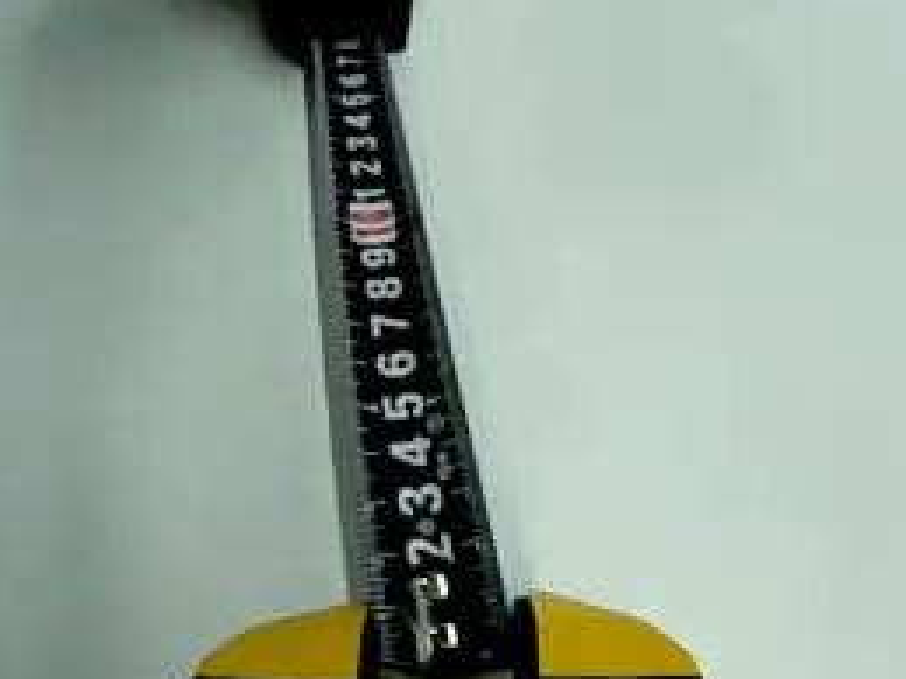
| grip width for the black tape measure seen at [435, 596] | 24 millimeters |
